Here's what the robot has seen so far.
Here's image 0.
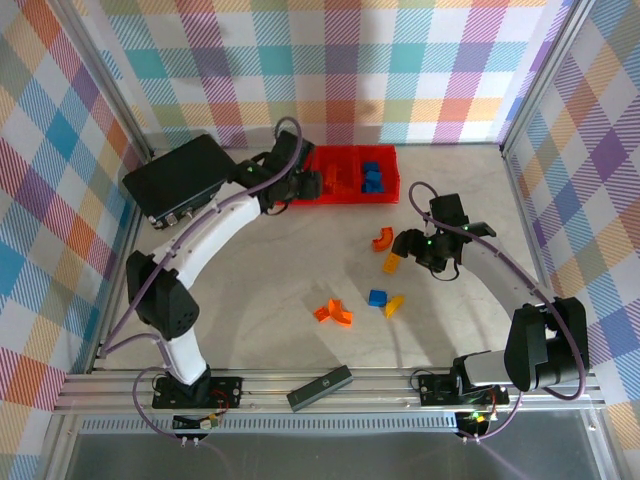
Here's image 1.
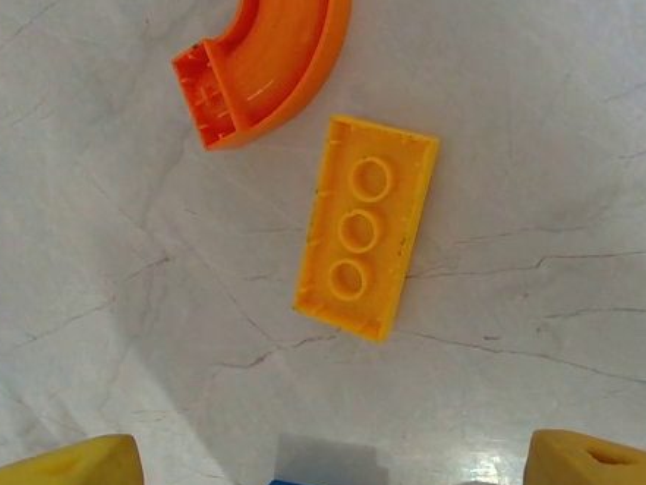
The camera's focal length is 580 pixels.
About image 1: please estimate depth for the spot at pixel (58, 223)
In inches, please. 9.8 in
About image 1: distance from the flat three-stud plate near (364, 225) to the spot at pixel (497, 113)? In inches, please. 2.0 in
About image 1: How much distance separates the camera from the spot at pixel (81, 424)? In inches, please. 10.5 in
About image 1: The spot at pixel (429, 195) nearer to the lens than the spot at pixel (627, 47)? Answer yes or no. no
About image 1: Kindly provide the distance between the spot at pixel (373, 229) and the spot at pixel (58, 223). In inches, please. 6.0 in
